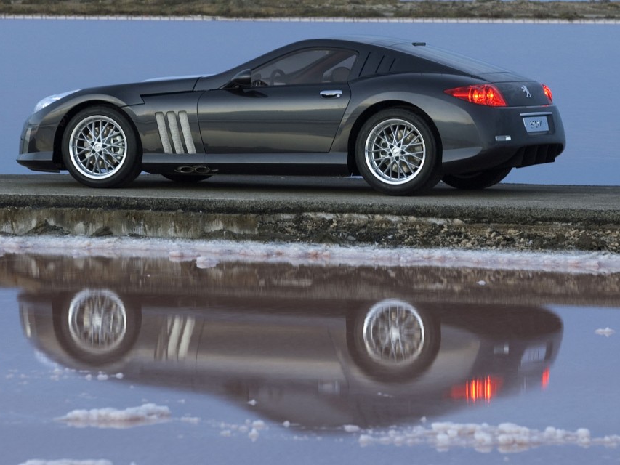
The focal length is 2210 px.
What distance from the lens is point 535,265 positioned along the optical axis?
13228mm

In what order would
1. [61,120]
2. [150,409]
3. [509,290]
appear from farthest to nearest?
[61,120]
[509,290]
[150,409]

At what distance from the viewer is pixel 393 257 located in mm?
13738

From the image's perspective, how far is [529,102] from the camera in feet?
55.2

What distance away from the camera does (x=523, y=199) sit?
16667 mm

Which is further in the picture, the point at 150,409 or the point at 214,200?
the point at 214,200

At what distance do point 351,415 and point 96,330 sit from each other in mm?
2779

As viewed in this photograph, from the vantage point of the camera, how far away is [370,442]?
6.47m

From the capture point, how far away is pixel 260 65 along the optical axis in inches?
675

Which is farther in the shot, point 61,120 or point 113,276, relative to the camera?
point 61,120

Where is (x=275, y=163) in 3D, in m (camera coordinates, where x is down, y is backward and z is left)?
(-0.52, -16.80, 0.26)

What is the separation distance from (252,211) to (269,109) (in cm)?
195

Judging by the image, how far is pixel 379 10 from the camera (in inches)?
2572

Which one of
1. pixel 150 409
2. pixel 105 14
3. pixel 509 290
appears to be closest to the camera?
pixel 150 409

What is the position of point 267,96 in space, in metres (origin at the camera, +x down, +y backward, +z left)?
(-1.03, -16.87, 0.33)

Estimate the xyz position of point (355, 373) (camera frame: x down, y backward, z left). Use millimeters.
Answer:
(521, -8150, -169)

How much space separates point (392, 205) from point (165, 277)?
9.16ft

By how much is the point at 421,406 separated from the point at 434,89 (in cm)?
916

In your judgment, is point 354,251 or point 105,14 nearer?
point 354,251

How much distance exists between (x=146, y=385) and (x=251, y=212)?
732 cm

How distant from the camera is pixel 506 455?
626 cm

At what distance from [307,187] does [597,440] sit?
13.2 m

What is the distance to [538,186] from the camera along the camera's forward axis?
851 inches
